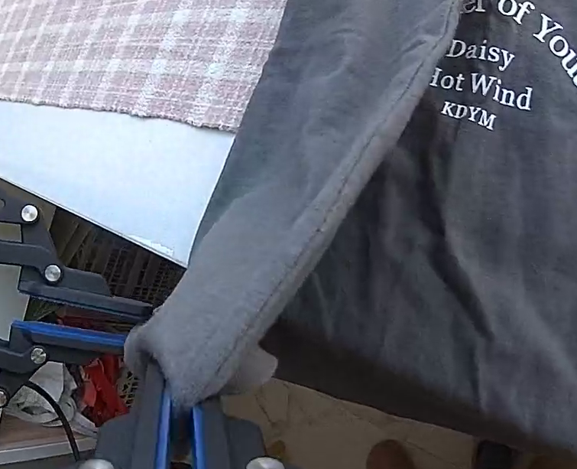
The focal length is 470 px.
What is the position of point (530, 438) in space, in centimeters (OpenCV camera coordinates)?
(9.8, 7.4, 15.2)

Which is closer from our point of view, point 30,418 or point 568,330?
point 568,330

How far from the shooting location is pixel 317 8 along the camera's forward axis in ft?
0.661

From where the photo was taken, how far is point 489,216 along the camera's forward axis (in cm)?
17.1

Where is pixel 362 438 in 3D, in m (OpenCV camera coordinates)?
(0.191, 0.463, 1.015)

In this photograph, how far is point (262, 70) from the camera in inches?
9.30

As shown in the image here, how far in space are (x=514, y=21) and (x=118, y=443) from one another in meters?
0.208

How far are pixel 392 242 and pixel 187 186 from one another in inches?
4.57

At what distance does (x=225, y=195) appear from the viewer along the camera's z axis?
0.215 metres

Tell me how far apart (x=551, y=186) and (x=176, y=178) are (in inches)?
7.41

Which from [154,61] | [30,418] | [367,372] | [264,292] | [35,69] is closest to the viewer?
[264,292]

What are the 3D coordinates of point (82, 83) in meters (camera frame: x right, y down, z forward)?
(-0.147, -0.114, 0.310)

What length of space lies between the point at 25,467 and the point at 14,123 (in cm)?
101.0

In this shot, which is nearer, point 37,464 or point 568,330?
point 568,330

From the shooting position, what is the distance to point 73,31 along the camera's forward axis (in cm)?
33.1

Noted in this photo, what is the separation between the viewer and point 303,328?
202mm

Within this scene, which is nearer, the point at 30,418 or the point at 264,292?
the point at 264,292

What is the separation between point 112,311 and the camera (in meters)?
0.177

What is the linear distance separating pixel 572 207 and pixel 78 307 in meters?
0.200

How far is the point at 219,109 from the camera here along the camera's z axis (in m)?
0.244

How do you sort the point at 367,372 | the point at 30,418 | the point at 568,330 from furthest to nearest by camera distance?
the point at 30,418
the point at 367,372
the point at 568,330

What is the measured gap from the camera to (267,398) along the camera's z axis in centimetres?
114.1

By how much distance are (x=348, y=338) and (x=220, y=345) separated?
94 millimetres
